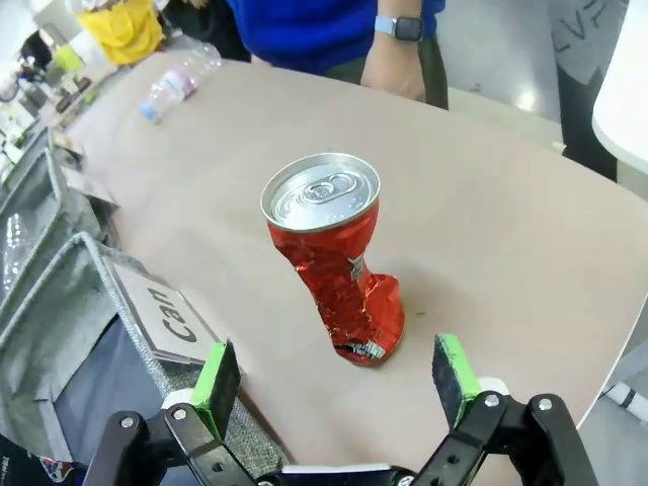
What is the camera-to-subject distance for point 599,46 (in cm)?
61.4

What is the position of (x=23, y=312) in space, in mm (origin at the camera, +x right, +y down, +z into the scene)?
(-306, 63, 279)

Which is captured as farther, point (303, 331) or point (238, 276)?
point (238, 276)

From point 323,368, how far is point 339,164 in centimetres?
13.9

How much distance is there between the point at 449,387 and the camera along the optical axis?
11.3cm

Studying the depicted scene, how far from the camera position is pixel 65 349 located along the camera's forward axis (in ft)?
1.062

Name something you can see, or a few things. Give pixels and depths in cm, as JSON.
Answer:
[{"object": "dented red metal can", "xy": [338, 279], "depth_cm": 16.8}]

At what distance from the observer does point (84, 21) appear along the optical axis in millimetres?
1647

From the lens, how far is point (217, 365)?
0.117 m

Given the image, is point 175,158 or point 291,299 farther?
point 175,158

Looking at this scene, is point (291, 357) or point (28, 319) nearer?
point (291, 357)

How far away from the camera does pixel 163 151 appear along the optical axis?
0.490 metres

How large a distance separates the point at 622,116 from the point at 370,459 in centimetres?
39.5

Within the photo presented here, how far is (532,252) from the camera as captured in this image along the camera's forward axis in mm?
224

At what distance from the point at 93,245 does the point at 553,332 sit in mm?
352

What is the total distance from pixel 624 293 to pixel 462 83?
181.2 cm

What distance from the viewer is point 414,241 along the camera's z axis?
26.3cm

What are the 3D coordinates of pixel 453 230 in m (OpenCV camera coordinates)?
(0.093, -0.015, 0.256)
